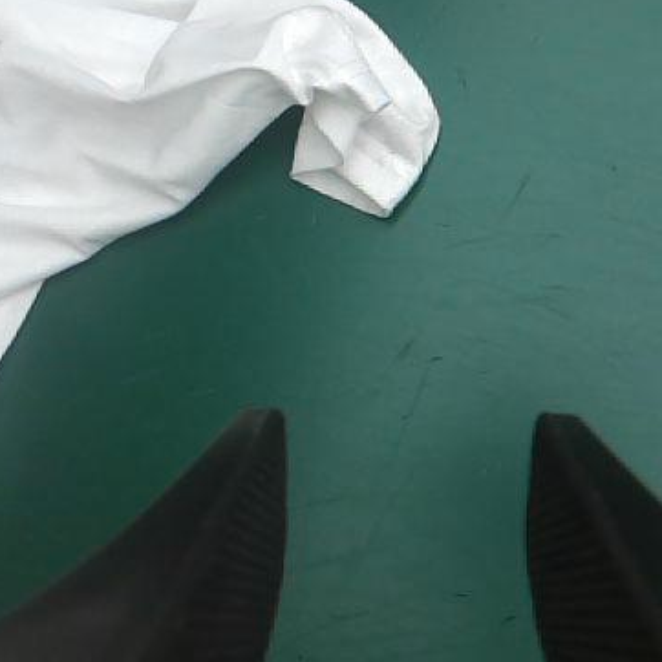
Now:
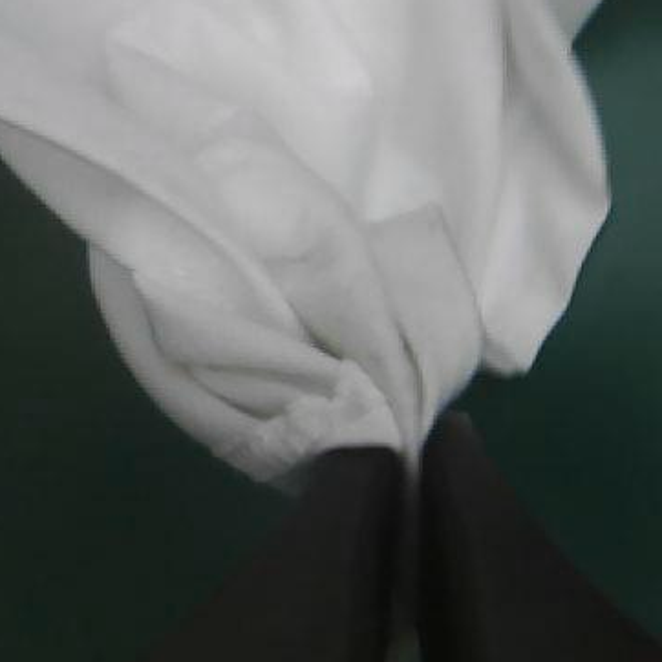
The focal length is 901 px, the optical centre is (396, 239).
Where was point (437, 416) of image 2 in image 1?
on the gripper
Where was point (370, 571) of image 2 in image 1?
on the gripper
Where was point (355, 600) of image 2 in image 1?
on the gripper
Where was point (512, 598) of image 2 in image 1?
on the gripper
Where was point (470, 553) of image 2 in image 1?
on the gripper
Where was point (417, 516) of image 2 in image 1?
on the gripper
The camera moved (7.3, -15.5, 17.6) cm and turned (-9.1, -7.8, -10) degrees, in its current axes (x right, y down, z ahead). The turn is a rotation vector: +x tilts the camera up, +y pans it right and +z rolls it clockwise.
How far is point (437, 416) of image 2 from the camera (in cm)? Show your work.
In image 1: it moves with the camera, so can't triangulate
Estimated depth: about 11.6 cm
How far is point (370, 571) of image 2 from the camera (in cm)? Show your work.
In image 1: it moves with the camera, so can't triangulate
Estimated depth: about 8.4 cm
